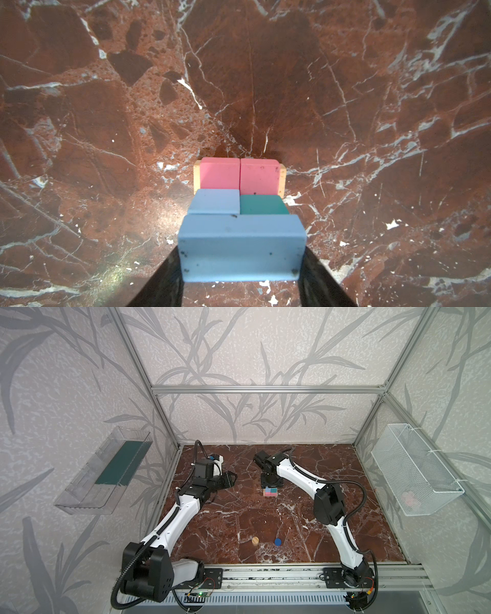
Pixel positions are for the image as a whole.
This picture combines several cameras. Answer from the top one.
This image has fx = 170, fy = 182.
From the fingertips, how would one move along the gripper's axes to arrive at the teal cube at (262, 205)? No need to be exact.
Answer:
16 mm to the right, 11 mm up, 24 mm forward
